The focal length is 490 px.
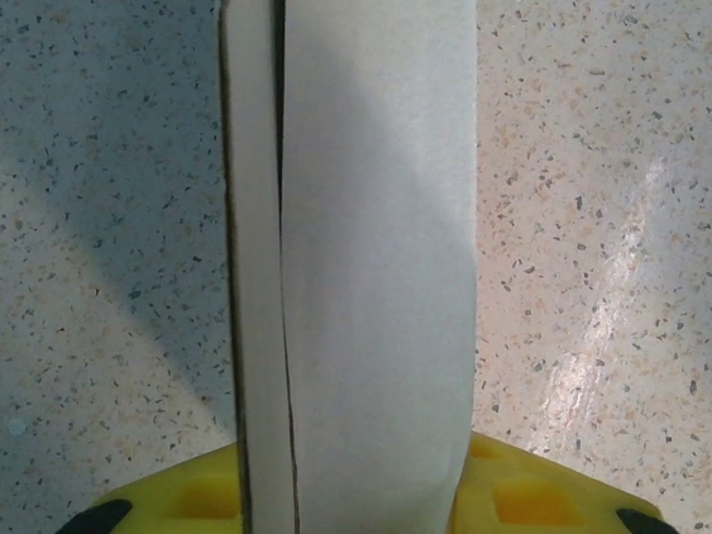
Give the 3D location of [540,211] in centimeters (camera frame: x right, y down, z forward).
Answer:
(7.5, -2.2, 19.7)

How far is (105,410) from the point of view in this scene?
0.657 ft

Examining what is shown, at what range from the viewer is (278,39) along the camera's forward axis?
2.59 inches

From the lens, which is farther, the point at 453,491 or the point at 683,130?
the point at 683,130

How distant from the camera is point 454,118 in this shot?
6.7 centimetres

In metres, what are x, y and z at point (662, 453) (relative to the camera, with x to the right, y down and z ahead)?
(0.121, 0.074, 0.189)

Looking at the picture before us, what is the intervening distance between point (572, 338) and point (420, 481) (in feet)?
0.488

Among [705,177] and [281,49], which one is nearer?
[281,49]

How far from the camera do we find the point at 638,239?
0.195m

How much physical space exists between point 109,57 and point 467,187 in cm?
20.1

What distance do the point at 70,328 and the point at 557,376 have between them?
199 millimetres

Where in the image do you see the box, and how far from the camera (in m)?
(366, 263), 0.066 m

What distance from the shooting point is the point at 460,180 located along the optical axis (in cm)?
6.7

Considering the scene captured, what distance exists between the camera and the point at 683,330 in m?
0.192

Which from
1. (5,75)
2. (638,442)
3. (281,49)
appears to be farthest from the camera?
(5,75)

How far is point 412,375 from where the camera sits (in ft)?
0.219

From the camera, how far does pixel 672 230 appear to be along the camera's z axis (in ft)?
0.638

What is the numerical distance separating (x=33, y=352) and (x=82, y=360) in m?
0.021
